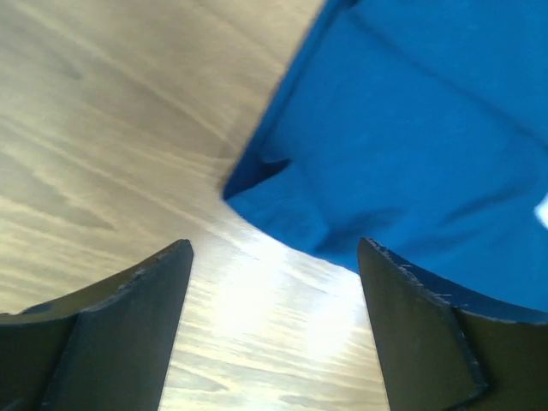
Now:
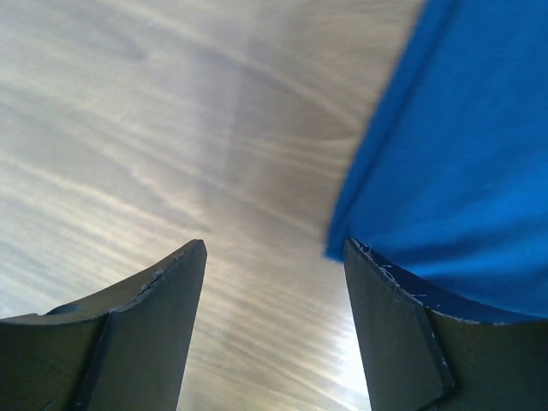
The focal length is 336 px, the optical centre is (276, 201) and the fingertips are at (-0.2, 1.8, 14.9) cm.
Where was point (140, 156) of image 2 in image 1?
[51, 157]
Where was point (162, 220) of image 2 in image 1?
[59, 219]
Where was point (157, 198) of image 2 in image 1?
[61, 197]
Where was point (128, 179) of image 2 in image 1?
[28, 178]
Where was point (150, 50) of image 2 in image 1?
[88, 75]
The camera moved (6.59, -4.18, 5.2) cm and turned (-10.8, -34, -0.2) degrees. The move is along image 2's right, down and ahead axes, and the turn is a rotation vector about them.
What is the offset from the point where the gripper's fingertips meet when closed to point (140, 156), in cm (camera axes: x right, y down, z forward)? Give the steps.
Match in image 1: (51, 157)
Lens distortion: small
Corrected for the turn = (51, 157) rotated by (10.8, 34, 0.2) degrees = (274, 102)
Shift in x = 274 − 140 = 134 px
Pixels from centre = 274 − 276 = -2 px
Depth = (focal length × move right − pixels from centre × move ahead) / shift = (336 × 6.59 − (-2) × 5.2) / 134 = (2214.24 − (-10.4)) / 134 = 2224.64 / 134 = 16.6 cm
Right of the camera = (x − centre x) × depth / focal length = (140 − 276) × 16.6 / 336 = -6.7 cm
Down from the camera = (y − centre y) × depth / focal length = (156 − 201) × 16.6 / 336 = -2.2 cm
Offset = (right, down, depth) − fingertips = (-6.7, -2.2, 16.6) − (-0.2, 1.8, 14.9) = (-6.5, -4.0, 1.7) cm
Between the fingers? no
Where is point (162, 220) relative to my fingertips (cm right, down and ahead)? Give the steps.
Match in image 1: (59, 219)
Lens distortion: small
Corrected for the turn = (59, 219) rotated by (10.8, 34, 0.2) degrees = (283, 155)
Shift in x = 283 − 162 = 121 px
Pixels from centre = 283 − 276 = 7 px
Depth = (focal length × move right − pixels from centre × move ahead) / shift = (336 × 6.59 − 7 × 5.2) / 121 = (2214.24 − 36.4) / 121 = 2177.84 / 121 = 18.0 cm
Right of the camera = (x − centre x) × depth / focal length = (162 − 276) × 18.0 / 336 = -6.1 cm
Down from the camera = (y − centre y) × depth / focal length = (220 − 201) × 18.0 / 336 = 1.0 cm
Offset = (right, down, depth) − fingertips = (-6.1, 1.0, 18.0) − (-0.2, 1.8, 14.9) = (-5.9, -0.8, 3.1) cm
Between the fingers? no
